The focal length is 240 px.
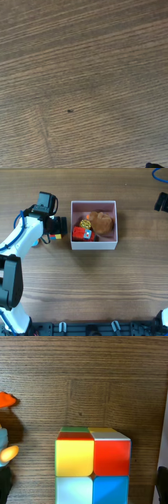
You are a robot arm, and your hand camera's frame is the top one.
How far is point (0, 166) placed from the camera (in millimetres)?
206

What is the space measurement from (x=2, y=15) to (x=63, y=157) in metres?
0.14

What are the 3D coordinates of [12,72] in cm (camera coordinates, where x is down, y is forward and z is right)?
(-1.0, 20.4, -6.3)

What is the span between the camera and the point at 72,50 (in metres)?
0.21

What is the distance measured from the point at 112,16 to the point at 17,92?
0.10 metres

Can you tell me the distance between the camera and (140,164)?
21.6cm

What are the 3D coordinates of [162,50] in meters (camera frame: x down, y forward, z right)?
(-0.027, 0.214, 0.061)

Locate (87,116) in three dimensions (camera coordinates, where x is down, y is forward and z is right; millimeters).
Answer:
(28, 211, 2)

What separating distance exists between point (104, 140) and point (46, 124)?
5.0cm

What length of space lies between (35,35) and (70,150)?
0.10m

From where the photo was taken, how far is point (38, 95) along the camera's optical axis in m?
0.21

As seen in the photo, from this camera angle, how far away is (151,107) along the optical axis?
0.21 metres

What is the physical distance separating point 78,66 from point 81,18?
41mm

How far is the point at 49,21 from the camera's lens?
0.21m

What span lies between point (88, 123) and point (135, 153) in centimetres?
4.6

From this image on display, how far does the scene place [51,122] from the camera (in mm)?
209

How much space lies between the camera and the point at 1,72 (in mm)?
204

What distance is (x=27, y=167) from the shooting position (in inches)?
8.20
